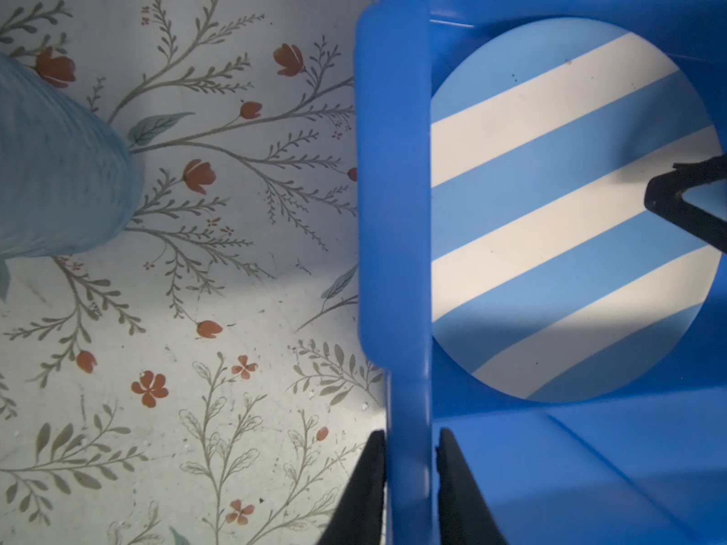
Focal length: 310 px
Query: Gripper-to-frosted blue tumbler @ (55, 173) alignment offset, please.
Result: The move is 12.4 cm to the left and 6.9 cm up.
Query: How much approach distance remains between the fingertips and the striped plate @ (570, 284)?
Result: Approximately 10.1 cm.
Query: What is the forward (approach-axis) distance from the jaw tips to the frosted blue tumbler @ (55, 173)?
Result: 5.2 cm forward.
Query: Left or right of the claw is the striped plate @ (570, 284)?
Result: Confirmed: right.
